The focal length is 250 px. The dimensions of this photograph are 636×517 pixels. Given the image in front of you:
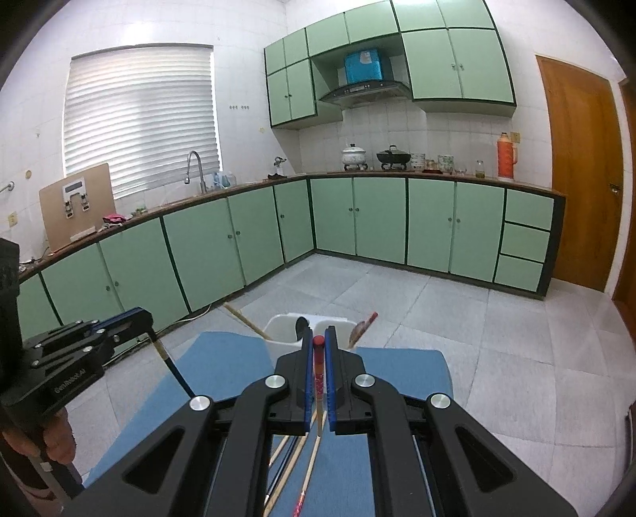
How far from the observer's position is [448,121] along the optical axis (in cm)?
159.9

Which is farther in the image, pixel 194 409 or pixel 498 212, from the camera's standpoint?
pixel 498 212

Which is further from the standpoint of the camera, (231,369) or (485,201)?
(485,201)

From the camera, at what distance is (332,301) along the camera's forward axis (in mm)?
1612

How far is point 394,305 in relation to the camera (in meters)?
1.490

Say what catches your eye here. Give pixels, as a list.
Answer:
- red chopstick (318, 382)

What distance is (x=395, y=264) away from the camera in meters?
1.956

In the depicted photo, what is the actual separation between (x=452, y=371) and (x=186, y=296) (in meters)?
1.603

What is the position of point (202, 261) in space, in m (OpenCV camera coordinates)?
(-0.771, -0.062, 1.491)

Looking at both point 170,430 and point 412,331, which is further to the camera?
point 412,331

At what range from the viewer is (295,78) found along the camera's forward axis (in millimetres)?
1825

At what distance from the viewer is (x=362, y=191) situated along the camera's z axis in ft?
6.128

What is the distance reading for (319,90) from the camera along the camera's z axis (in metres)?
1.847

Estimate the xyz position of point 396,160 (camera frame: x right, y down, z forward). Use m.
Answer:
(0.638, -0.905, 1.779)

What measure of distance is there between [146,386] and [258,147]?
230.4cm

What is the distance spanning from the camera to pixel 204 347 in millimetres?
525

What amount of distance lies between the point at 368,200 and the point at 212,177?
4.505ft

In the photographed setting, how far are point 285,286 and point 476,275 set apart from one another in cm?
146.0
